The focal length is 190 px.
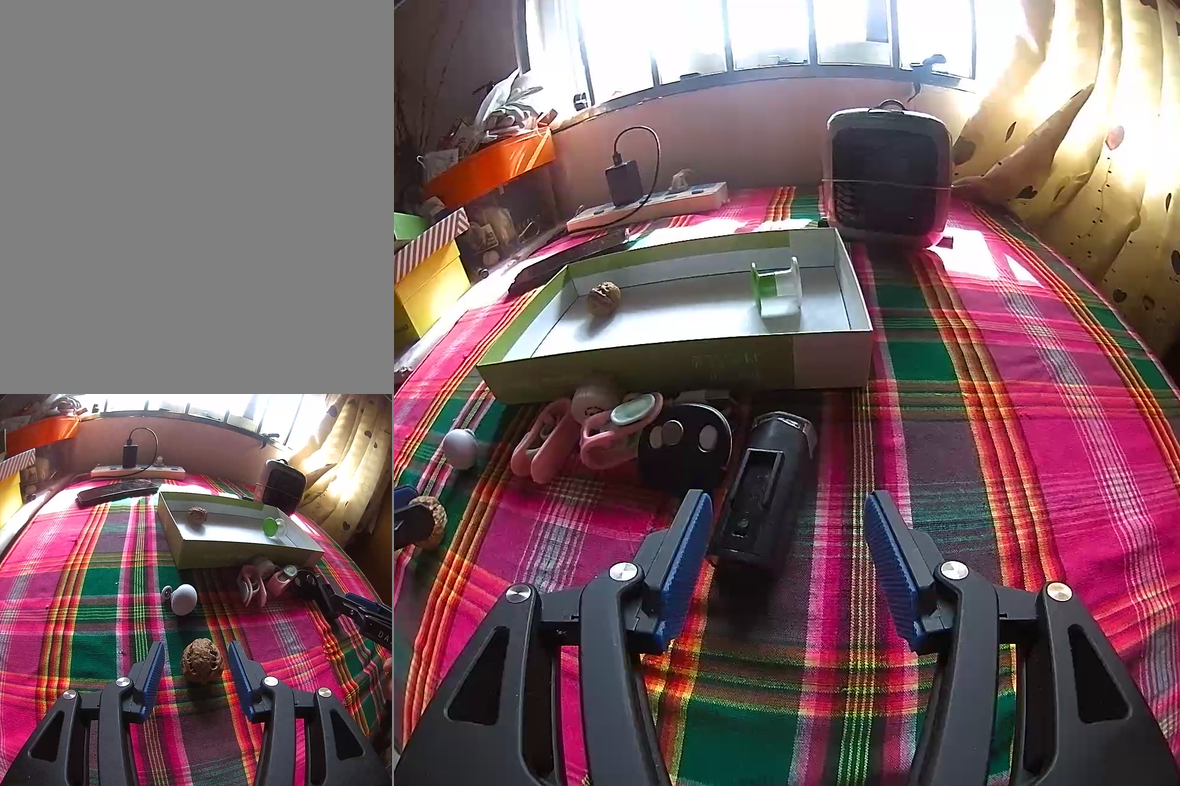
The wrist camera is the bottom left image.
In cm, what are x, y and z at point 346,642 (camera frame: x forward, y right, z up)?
(17.4, 19.4, -6.4)

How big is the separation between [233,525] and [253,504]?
7.5 centimetres

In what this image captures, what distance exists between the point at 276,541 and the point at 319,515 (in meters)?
0.67

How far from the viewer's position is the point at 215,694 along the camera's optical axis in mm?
116

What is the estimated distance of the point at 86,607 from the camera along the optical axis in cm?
14.0

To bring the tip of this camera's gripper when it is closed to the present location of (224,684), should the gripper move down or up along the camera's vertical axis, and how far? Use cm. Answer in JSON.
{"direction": "down", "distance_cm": 2.8}

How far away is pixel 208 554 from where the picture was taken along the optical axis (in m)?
0.18

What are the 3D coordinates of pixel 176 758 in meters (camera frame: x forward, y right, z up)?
(0.080, -0.012, -0.105)

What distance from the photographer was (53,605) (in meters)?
0.13

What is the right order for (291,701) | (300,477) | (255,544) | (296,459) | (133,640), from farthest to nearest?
1. (296,459)
2. (300,477)
3. (255,544)
4. (133,640)
5. (291,701)

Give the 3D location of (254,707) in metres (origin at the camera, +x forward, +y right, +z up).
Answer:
(0.063, 0.024, -0.049)

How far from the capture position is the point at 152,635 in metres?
0.14

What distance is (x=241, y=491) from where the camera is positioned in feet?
1.58

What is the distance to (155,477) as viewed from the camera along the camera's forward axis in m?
0.42

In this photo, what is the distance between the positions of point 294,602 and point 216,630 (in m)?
0.11

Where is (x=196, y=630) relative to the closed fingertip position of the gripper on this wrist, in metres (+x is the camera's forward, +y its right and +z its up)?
(0.020, 0.001, 0.008)

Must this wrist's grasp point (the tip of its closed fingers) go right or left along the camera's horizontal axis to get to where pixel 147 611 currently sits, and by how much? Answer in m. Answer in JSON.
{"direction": "left", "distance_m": 0.040}

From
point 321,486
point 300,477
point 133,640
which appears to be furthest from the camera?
point 321,486

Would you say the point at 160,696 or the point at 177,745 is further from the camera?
the point at 160,696

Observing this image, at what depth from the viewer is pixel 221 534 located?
259mm

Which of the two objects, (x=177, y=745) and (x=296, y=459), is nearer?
(x=177, y=745)

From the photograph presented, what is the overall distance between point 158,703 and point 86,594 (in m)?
0.11

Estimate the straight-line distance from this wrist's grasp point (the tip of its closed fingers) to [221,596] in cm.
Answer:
6.7

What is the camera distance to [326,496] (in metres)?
0.64

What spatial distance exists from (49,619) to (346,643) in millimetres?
327

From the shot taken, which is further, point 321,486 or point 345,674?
point 321,486
